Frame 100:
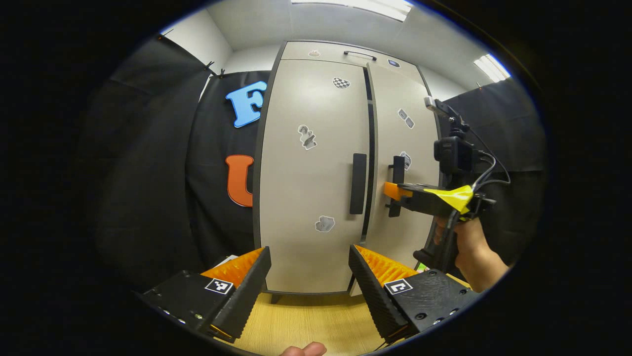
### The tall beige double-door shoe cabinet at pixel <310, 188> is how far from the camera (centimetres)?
34.5

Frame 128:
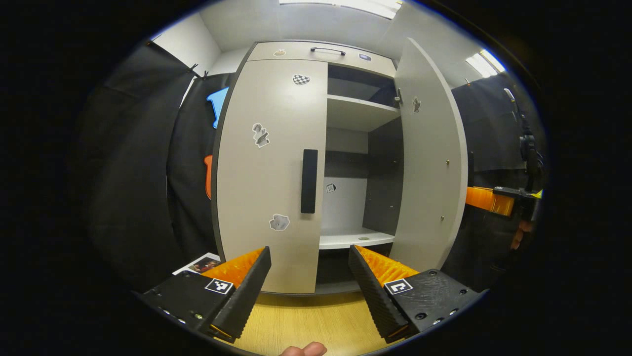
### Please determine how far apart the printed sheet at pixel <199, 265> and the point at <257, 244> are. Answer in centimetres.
37.4

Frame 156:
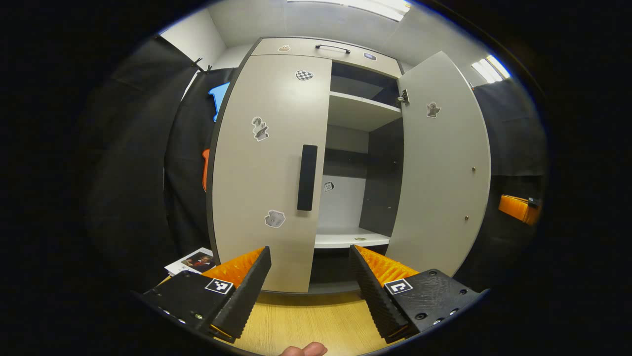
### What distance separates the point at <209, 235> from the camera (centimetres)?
30.4

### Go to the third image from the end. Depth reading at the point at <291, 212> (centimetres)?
34.3

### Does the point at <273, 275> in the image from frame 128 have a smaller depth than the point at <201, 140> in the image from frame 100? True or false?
true

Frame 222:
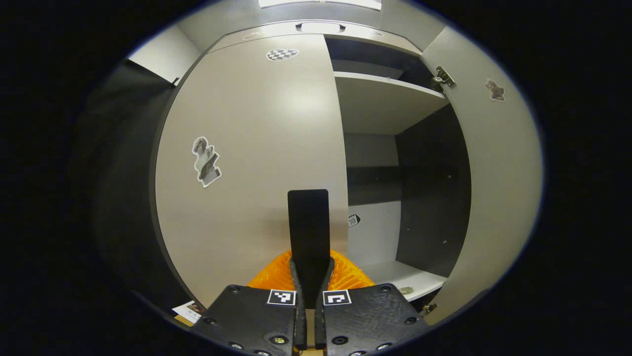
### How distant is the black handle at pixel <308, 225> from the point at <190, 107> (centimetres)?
22.3

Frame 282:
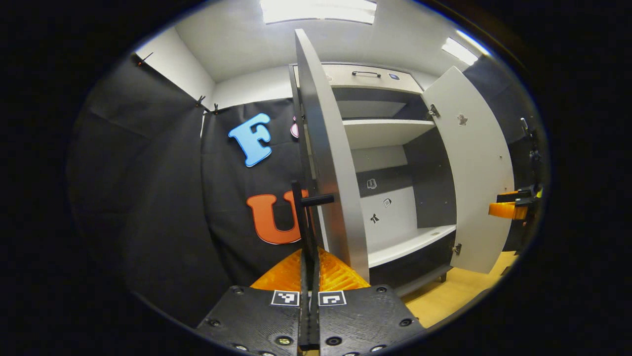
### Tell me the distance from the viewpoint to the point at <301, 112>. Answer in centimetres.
33.2

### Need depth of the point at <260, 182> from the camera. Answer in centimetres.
73.0

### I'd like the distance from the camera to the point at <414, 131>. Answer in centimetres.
47.9

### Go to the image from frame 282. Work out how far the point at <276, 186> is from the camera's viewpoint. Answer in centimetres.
73.8

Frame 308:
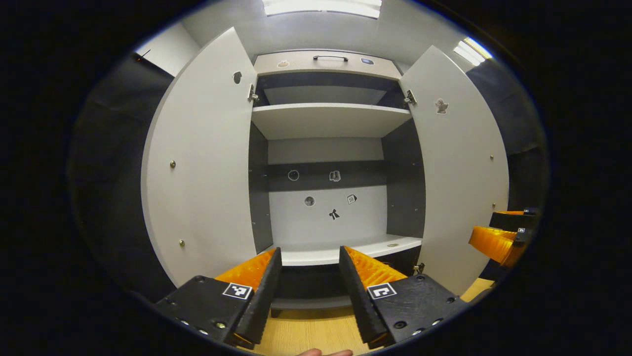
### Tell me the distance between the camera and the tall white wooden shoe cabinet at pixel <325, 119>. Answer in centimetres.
43.1

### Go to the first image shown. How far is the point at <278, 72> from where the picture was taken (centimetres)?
31.8

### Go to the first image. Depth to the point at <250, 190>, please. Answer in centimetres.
72.0

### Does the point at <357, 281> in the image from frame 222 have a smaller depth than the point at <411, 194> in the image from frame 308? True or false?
true

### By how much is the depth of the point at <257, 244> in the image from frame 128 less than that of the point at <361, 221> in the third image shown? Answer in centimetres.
34.9

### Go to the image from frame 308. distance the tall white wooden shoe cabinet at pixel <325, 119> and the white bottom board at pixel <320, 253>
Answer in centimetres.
44.0

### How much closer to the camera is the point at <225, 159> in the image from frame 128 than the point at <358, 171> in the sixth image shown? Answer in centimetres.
30.9

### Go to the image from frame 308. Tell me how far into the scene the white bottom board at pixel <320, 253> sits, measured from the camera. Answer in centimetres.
40.8

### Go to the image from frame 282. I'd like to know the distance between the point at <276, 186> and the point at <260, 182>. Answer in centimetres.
8.5

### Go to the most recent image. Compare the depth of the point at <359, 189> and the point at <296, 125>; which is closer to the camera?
point at <296, 125>

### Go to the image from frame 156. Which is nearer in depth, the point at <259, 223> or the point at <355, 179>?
point at <259, 223>

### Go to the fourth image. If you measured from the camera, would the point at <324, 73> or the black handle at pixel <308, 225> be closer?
black handle at pixel <308, 225>

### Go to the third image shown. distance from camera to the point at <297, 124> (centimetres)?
32.7

